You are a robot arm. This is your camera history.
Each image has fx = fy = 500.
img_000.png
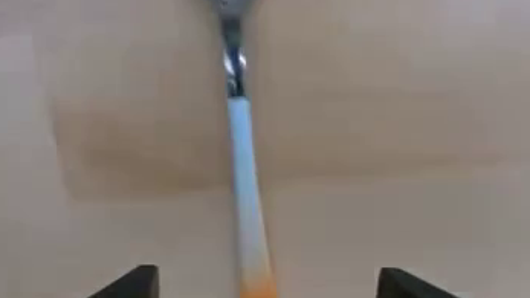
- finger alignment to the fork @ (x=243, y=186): 0.7 cm to the left and 1.3 cm up
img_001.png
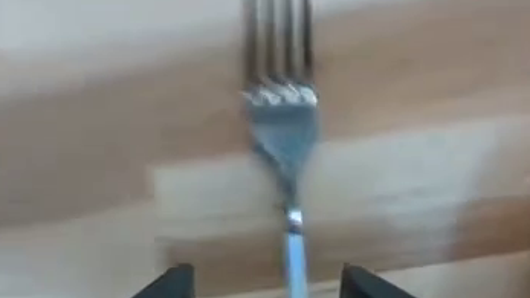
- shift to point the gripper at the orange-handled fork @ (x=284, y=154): 0.7 cm to the right and 1.5 cm up
